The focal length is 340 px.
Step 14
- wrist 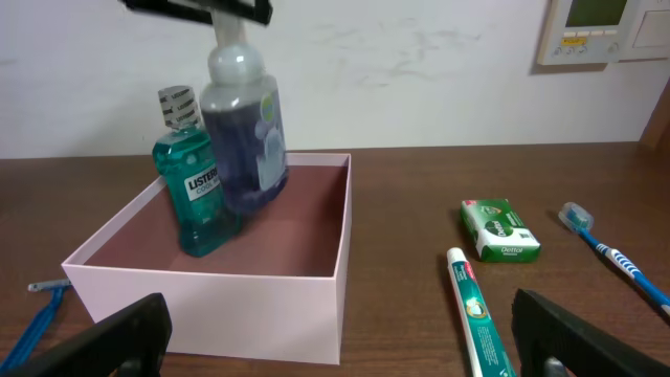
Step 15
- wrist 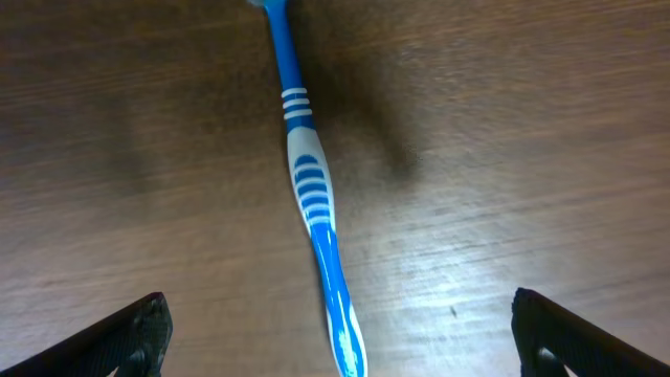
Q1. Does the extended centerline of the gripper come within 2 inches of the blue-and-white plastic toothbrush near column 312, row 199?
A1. yes

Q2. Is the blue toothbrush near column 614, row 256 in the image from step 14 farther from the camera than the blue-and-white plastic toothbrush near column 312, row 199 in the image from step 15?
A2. yes

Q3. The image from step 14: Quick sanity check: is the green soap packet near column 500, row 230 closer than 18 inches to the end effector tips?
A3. yes

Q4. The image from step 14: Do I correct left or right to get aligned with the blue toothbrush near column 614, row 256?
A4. right

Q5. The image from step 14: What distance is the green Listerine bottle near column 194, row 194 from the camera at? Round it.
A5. ~13 inches

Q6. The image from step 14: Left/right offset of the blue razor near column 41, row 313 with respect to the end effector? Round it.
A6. left: 10 inches

